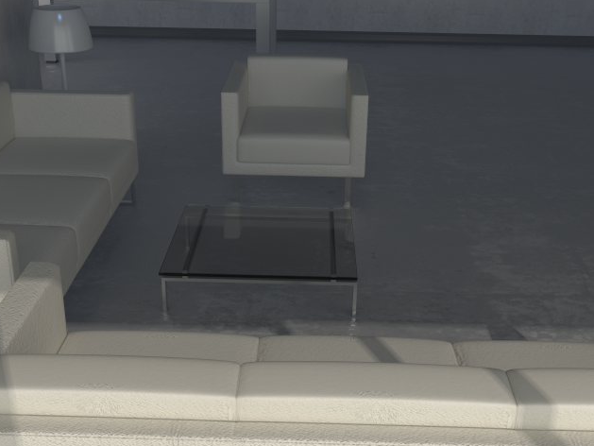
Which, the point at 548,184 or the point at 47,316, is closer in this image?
the point at 47,316

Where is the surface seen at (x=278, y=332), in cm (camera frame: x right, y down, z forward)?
(-7, 42, 321)

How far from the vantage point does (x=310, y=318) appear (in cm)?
331

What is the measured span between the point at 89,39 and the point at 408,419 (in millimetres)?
3506

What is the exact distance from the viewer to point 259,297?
3.47 metres

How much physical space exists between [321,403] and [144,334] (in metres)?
0.90

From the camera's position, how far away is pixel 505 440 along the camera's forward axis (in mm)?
1658

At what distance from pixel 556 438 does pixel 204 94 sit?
5.31 metres

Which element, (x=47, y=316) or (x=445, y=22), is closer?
(x=47, y=316)

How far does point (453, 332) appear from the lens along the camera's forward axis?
3233 millimetres

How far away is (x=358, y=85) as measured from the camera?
443cm

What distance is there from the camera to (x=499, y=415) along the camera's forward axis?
1686mm

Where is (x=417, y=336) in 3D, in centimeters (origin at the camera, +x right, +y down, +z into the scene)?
(46, 44, 320)

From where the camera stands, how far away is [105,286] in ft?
11.6

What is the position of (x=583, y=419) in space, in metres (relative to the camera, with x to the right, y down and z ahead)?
(0.58, 0.40, 1.69)

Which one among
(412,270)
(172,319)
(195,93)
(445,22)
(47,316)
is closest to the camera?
(47,316)

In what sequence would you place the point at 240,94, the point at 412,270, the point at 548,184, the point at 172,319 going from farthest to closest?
1. the point at 548,184
2. the point at 240,94
3. the point at 412,270
4. the point at 172,319

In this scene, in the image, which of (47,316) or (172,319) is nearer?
(47,316)

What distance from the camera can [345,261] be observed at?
3.37 metres

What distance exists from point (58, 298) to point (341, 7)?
6846mm

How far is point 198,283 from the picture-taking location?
3.58 m

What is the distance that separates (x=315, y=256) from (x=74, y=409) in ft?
5.89

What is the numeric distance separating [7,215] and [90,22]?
5981mm
